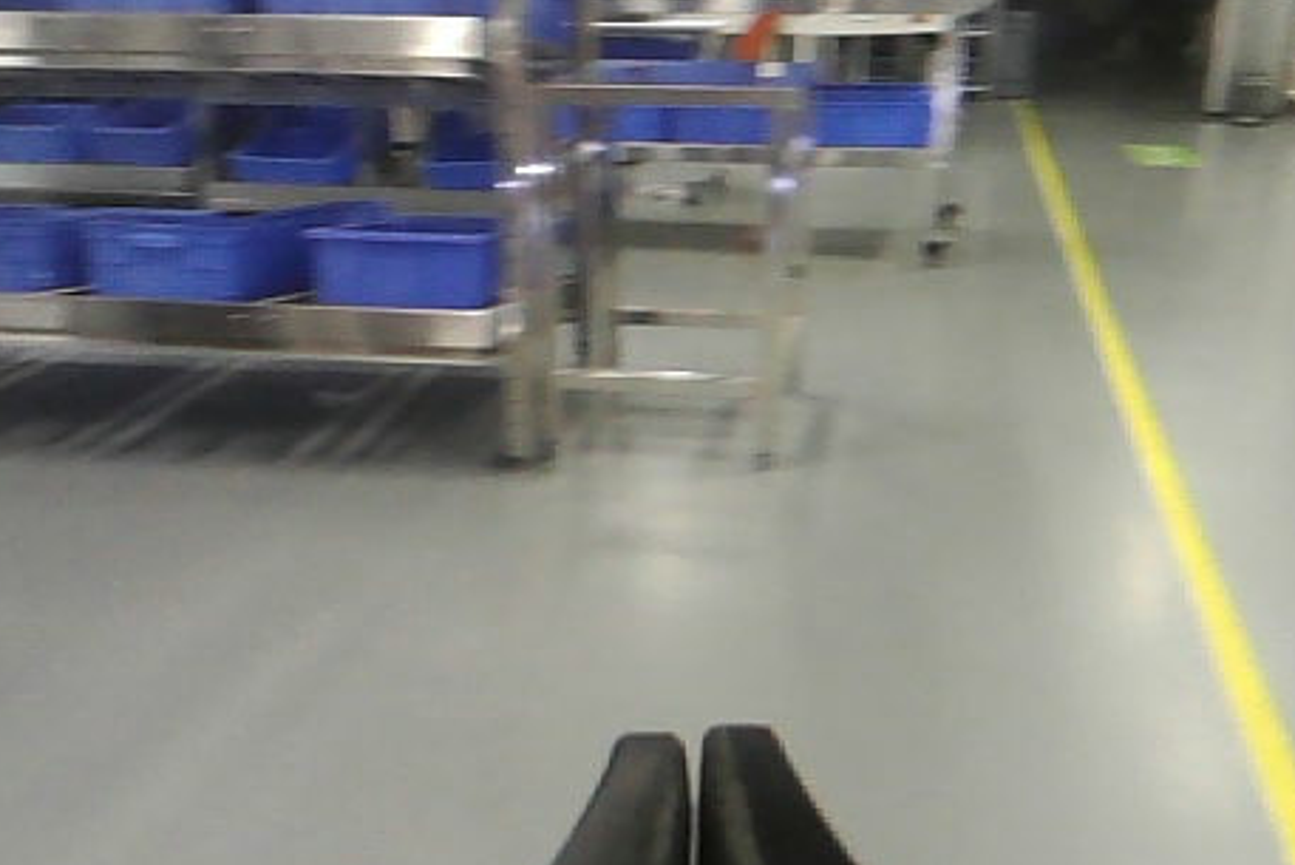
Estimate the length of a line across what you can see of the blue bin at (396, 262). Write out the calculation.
True size ≈ 37.3 cm
Endpoints: (313, 262), (500, 262)
Size in pixels = 500 - 313 = 187 px
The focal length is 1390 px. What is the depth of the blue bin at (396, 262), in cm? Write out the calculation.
Depth = focal length × true size / size in pixels = 1390 × 37.3 / 187 = 277.3 cm
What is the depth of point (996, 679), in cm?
207.5
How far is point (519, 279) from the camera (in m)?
2.823
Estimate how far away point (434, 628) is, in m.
2.239
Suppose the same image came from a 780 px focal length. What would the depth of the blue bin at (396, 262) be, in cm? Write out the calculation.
Depth = focal length × true size / size in pixels = 780 × 37.3 / 187 = 155.6 cm
